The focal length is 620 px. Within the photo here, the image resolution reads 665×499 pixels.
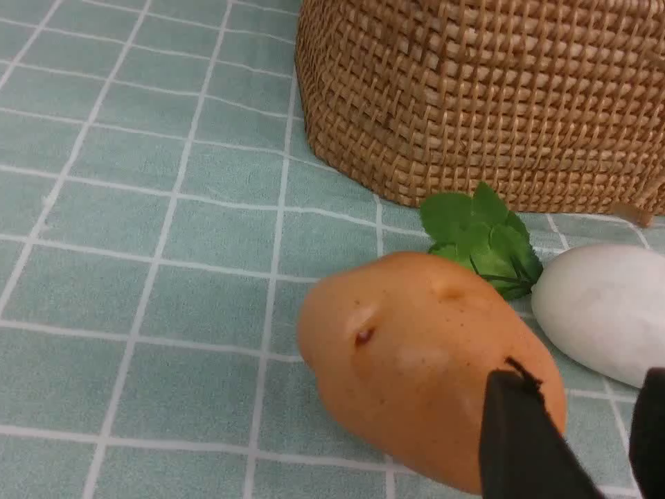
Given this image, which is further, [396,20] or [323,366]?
[396,20]

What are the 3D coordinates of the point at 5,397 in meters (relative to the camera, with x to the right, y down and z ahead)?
(-0.106, 0.048, 0.205)

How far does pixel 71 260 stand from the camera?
248 millimetres

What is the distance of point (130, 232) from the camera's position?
10.39 inches

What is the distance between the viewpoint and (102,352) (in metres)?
0.223

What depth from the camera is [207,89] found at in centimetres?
34.6

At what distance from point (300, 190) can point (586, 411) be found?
0.160m

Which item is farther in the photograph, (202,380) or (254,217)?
(254,217)

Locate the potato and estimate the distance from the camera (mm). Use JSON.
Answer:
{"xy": [406, 361], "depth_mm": 182}

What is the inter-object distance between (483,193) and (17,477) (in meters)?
0.212

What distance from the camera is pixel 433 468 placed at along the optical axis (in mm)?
182

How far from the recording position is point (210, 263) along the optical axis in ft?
0.859

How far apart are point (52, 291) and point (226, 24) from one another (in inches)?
9.05

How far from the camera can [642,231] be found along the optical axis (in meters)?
0.342

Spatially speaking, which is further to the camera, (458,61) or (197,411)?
(458,61)

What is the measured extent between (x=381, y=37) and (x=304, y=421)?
0.163 m

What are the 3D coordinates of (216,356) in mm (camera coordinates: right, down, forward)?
(-43, 40, 232)

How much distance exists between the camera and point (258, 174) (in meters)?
0.307
